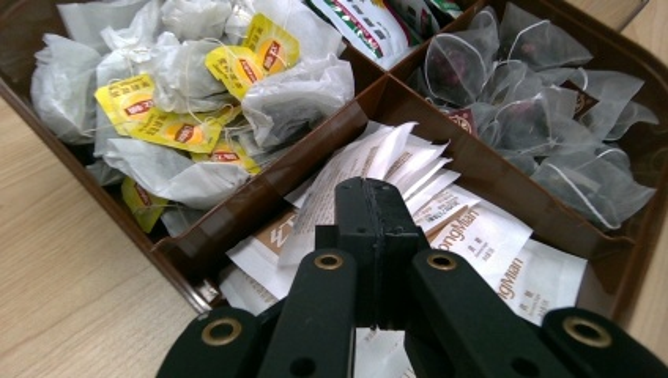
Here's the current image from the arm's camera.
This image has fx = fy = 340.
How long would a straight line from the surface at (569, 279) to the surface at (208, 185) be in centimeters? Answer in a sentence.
The actual distance between the surface at (569, 279) and the surface at (208, 185) is close to 15 cm.
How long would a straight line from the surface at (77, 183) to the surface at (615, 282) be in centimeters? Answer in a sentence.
The actual distance between the surface at (77, 183) and the surface at (615, 282) is close to 24 cm.
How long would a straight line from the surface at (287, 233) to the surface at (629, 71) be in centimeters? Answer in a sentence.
The actual distance between the surface at (287, 233) and the surface at (629, 71) is close to 21 cm.
